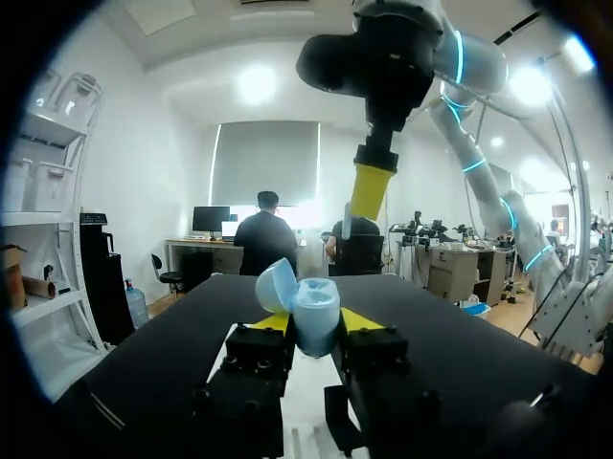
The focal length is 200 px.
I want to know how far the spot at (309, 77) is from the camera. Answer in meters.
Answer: 0.14 m
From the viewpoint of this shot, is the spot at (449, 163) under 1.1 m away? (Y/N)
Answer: N
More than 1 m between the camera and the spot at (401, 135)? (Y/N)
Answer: Y
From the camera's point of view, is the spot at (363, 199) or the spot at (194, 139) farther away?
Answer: the spot at (194, 139)
